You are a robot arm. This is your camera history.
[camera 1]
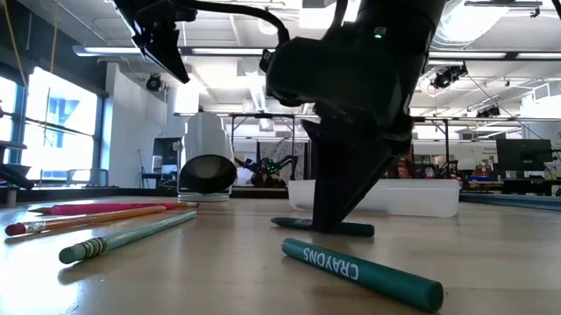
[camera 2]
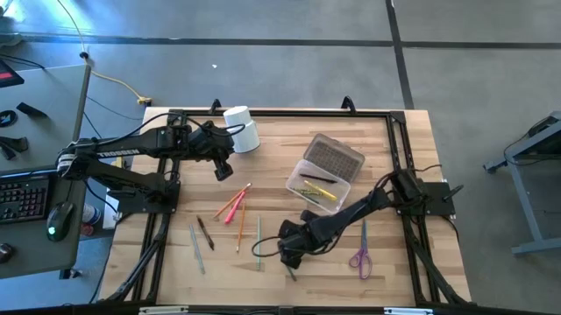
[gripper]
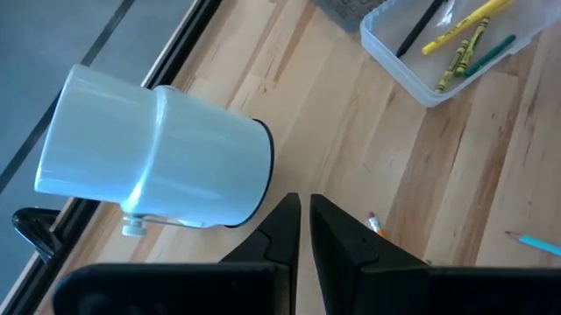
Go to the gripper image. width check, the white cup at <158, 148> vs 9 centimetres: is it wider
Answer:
Yes
